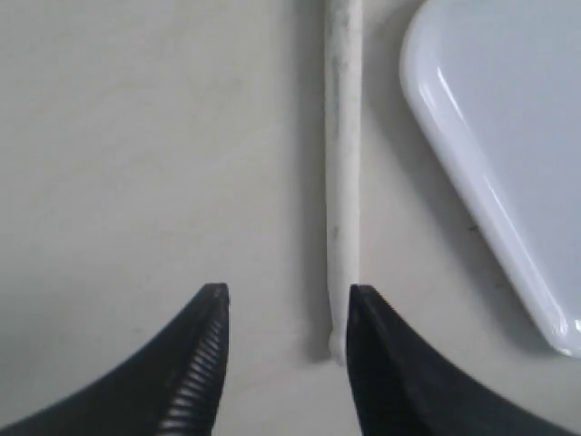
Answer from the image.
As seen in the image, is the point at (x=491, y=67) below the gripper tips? No.
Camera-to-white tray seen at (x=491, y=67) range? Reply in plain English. Somewhere near 180 millimetres.
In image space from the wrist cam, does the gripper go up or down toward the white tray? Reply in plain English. Shift up.
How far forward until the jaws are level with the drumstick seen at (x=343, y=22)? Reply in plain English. Close to 79 millimetres.
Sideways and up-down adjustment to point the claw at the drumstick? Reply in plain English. 19 millimetres to the right and 74 millimetres up.
